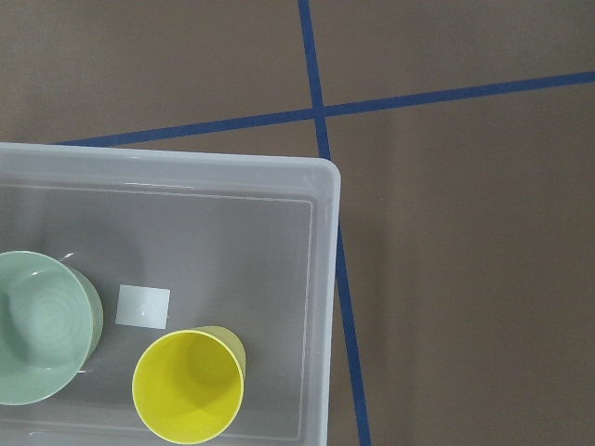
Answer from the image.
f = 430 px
Rotate the picture 90 degrees clockwise: which edge, top or bottom, is the yellow cup now closer to? top
To move the mint-green bowl seen at (50, 306) toward the middle of the image, do I slide it left or right? right
